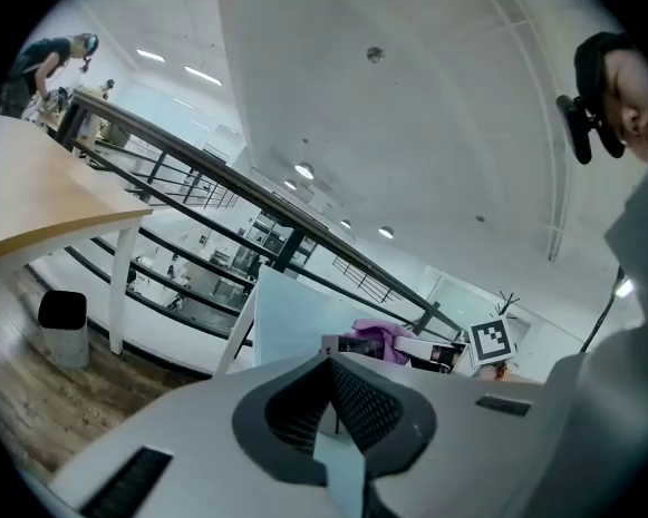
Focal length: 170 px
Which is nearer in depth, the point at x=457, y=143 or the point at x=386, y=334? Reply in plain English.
The nearer to the camera, of the point at x=457, y=143 and the point at x=386, y=334, is the point at x=386, y=334.
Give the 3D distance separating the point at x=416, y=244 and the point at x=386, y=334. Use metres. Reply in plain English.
Straight-line distance, the point at x=416, y=244 to the point at x=386, y=334: 5.45m.
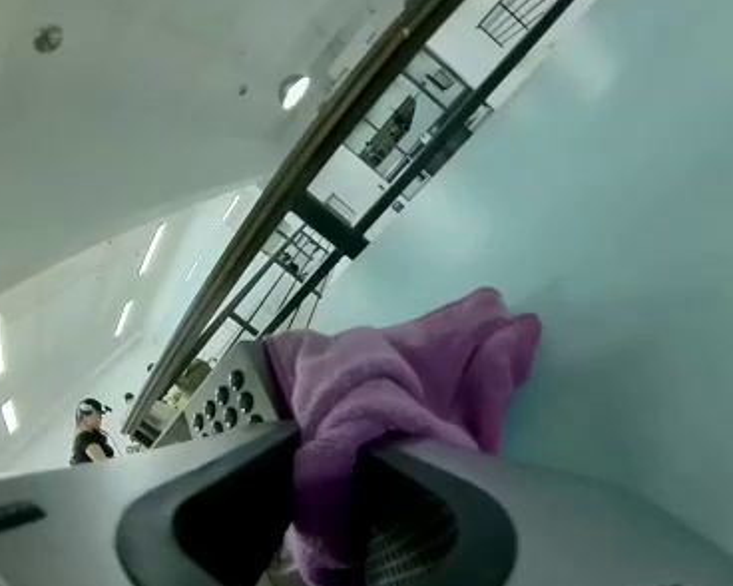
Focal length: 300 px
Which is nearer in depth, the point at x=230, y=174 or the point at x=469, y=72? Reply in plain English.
The nearer to the camera, of the point at x=230, y=174 and the point at x=469, y=72, is the point at x=230, y=174.
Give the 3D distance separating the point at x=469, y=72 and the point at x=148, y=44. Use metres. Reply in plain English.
Straight-line distance, the point at x=469, y=72 to the point at x=148, y=44: 6.23m.
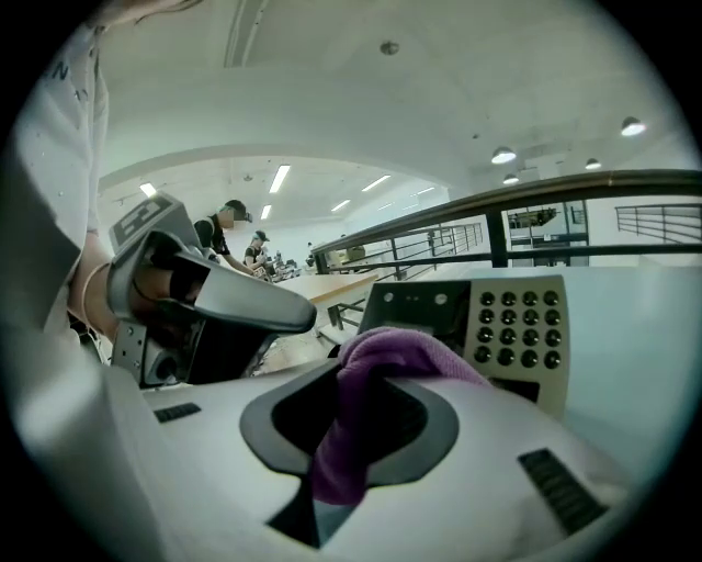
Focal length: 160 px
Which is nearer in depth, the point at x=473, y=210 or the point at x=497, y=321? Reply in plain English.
The nearer to the camera, of the point at x=473, y=210 and the point at x=497, y=321, is the point at x=497, y=321.
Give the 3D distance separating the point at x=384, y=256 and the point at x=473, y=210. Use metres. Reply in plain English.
Straight-line distance, the point at x=384, y=256 to the point at x=473, y=210: 2.09m.
